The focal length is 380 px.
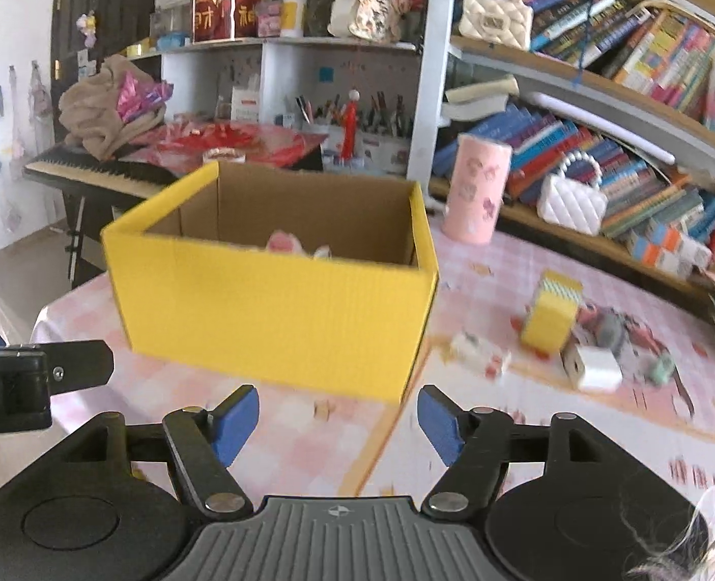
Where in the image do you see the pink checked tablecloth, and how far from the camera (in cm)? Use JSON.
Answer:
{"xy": [523, 387], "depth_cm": 32.1}

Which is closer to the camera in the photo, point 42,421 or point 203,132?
point 42,421

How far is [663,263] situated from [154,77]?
1378 mm

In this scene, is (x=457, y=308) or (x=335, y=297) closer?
(x=335, y=297)

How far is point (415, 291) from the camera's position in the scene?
233 millimetres

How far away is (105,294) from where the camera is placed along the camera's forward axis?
354 millimetres

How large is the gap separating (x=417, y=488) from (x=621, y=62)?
74.9 cm

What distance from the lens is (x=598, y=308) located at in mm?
469

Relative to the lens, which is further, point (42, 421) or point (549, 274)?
point (549, 274)

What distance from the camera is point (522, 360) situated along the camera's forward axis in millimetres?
354

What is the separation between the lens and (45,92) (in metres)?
1.473

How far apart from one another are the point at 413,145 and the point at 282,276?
1.684 feet

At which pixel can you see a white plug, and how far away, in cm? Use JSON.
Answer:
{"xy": [596, 368], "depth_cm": 31.4}

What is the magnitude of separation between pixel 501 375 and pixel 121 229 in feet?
1.125

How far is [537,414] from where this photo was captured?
293 mm

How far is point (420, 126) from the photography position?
63.4 cm

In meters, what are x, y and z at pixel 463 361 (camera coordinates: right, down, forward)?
(0.098, 0.065, 0.339)

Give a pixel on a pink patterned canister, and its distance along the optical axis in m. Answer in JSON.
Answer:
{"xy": [477, 193], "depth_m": 0.535}

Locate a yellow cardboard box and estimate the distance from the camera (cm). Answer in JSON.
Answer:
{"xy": [274, 310], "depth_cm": 25.2}

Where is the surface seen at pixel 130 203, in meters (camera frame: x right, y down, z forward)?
(-0.423, -0.167, 0.611)

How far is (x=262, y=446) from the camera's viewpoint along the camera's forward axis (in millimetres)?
240
